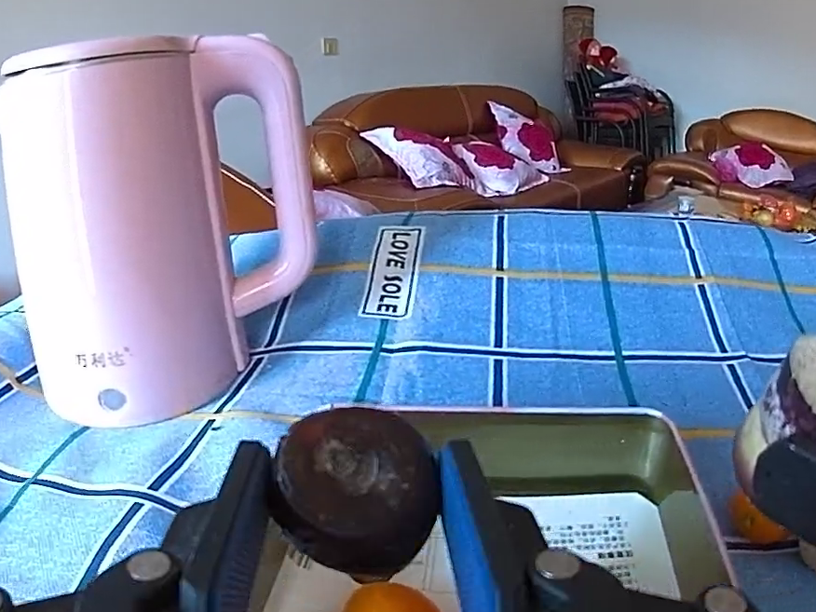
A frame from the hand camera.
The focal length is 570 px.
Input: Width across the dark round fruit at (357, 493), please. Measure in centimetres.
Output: It measures about 3.4 centimetres.
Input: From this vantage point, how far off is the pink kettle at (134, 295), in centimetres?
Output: Its depth is about 29.3 centimetres.
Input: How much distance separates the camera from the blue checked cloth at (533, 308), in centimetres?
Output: Estimated at 37.3 centimetres.
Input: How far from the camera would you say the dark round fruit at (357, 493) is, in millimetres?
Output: 108 millimetres from the camera.
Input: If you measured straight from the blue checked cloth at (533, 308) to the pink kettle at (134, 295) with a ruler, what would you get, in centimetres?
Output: Straight line: 25.3 centimetres.
